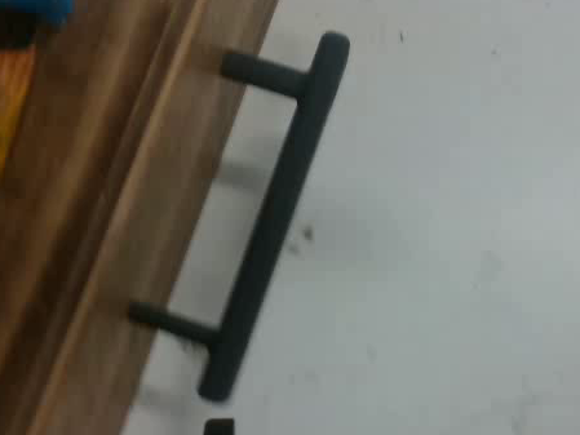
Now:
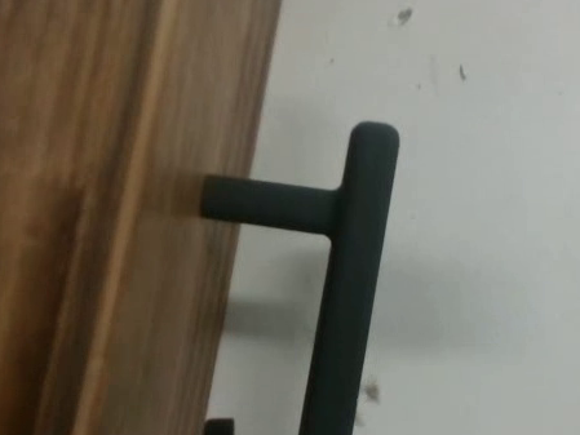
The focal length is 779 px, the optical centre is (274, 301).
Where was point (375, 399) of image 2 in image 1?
[308, 238]
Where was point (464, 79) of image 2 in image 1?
[402, 41]
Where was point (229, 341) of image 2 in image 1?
[215, 186]
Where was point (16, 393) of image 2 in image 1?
[115, 109]
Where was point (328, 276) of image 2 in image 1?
[293, 124]
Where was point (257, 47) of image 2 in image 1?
out of view
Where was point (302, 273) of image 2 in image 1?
[273, 149]
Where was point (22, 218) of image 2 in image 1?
[135, 18]
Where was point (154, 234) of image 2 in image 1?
[197, 59]
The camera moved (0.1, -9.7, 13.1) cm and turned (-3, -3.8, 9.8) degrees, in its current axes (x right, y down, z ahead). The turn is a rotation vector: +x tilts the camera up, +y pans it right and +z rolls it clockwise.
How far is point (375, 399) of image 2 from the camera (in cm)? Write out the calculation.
In image 1: (308, 238)
Lens distortion: small
Corrected for the turn = (308, 238) rotated by (3, 3.8, -9.8) degrees = (345, 187)
Shift in y = 187 - 399 = -212 px
Pixels from centre = 187 - 301 = -114 px
Depth = (focal length × move down - pixels from centre × move ahead) / shift = (779 × (-9.7) - (-114) × 13.1) / (-212) = (-7556.3 - (-1493.4)) / (-212) = -6062.9 / (-212) = 28.6 cm
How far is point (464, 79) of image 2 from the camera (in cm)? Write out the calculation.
In image 1: (402, 41)
Lens distortion: small
Corrected for the turn = (402, 41) rotated by (3, 3.8, -9.8) degrees = (407, -32)
Shift in y = -32 - 79 = -111 px
Pixels from centre = -32 - 301 = -333 px
Depth = (focal length × move down - pixels from centre × move ahead) / shift = (779 × (-9.7) - (-333) × 13.1) / (-111) = (-7556.3 - (-4362.3)) / (-111) = -3194 / (-111) = 28.8 cm
